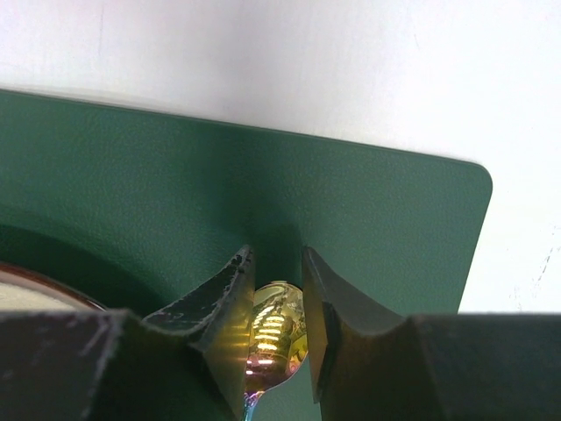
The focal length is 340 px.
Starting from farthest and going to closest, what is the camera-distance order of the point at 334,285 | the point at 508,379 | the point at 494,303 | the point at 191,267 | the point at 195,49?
the point at 494,303, the point at 191,267, the point at 195,49, the point at 334,285, the point at 508,379

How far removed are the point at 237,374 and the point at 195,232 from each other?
0.250ft

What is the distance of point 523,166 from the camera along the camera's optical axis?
16.3cm

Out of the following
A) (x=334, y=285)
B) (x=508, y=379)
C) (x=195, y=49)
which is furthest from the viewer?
(x=195, y=49)

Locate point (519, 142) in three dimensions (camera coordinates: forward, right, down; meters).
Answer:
(0.160, 0.113, -0.033)

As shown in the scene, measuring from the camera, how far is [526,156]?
6.39 inches

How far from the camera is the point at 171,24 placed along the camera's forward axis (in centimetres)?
13.4

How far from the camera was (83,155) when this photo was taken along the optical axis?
141 mm

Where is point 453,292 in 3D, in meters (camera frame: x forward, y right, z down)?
(0.175, 0.089, 0.041)

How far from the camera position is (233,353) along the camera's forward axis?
0.082 meters

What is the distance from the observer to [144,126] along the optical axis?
141mm

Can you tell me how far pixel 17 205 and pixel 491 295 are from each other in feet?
0.755

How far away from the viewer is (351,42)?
0.142 metres

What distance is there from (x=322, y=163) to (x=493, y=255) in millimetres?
102

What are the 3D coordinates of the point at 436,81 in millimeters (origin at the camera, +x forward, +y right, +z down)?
(150, 69, -58)

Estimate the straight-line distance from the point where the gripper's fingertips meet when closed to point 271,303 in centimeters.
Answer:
2.2

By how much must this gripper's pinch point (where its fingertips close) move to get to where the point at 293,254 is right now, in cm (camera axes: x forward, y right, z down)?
(1.2, 0.7, 0.2)

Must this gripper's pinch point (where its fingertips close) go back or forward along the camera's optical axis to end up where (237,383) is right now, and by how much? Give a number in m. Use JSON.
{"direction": "back", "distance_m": 0.060}

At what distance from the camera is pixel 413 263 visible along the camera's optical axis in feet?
0.554

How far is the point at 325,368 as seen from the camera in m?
0.073

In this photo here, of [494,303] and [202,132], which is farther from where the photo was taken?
[494,303]

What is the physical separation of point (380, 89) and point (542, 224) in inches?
4.32

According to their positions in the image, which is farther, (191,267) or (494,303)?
(494,303)

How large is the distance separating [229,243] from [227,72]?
0.074 m

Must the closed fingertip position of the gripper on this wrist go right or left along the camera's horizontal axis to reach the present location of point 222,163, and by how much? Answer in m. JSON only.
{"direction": "left", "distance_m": 0.024}

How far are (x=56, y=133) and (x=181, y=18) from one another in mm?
69

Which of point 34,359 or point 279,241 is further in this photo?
point 279,241
